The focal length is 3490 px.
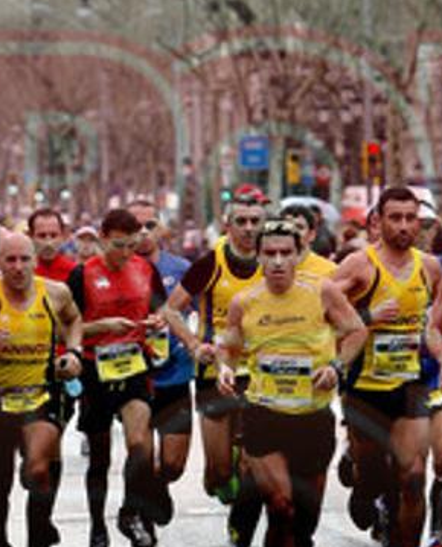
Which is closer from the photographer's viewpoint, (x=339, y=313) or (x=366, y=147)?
(x=339, y=313)

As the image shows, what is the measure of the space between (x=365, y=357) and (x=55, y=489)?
146 cm

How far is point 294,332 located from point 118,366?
256cm

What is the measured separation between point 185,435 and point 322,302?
120 inches

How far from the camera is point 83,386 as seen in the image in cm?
1592

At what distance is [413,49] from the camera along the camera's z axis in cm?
6767

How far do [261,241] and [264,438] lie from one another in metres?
0.80

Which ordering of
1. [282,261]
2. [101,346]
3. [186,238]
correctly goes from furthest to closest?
[186,238] > [101,346] > [282,261]

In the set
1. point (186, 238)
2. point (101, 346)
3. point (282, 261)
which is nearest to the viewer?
point (282, 261)

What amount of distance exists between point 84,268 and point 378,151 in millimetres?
46821

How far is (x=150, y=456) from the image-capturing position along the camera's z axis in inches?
624

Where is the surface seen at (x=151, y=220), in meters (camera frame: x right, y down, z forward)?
(-0.37, -0.28, 18.52)

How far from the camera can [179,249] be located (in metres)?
60.7

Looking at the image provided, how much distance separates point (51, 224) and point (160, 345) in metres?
2.47

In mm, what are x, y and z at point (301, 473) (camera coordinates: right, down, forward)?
(309, 771, 13463)

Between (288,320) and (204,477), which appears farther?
(204,477)

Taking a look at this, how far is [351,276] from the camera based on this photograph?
14415 mm

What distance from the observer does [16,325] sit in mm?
14488

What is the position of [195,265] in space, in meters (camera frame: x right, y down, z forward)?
(-0.11, -0.03, 15.87)

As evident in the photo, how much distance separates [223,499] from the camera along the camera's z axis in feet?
54.6

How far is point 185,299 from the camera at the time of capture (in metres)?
15.8

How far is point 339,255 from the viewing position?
22.0 m

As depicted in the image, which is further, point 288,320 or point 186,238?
point 186,238
